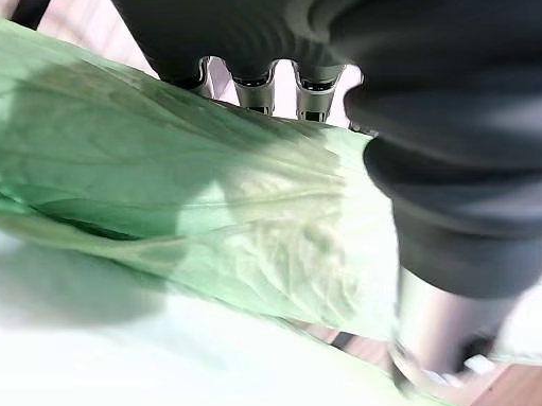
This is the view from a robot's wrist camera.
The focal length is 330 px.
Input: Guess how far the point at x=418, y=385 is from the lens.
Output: ~0.095 m
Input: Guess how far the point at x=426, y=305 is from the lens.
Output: ~0.077 m
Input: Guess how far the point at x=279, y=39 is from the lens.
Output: ~0.084 m
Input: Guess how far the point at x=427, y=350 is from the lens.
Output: ~0.083 m
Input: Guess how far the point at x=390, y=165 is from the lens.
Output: ~0.064 m
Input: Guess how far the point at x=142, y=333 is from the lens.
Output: ~0.127 m
